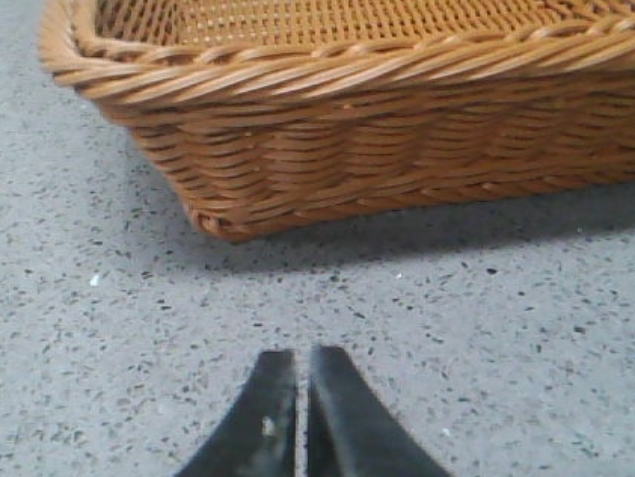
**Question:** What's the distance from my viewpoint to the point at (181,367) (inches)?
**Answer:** 7 inches

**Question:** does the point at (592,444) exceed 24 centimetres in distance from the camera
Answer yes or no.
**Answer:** no

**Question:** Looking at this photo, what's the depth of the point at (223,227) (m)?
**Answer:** 0.22 metres

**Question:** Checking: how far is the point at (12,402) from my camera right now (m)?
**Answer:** 0.17 metres

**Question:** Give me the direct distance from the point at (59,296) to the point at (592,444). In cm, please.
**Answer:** 14 centimetres

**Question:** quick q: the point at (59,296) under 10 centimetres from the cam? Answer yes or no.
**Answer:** no

